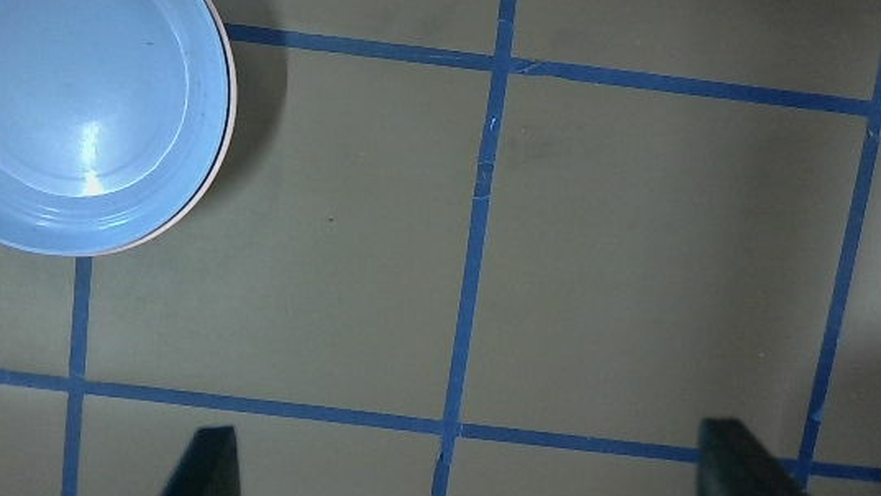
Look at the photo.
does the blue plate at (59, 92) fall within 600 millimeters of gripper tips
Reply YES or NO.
YES
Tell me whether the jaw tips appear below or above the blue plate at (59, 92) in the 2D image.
below
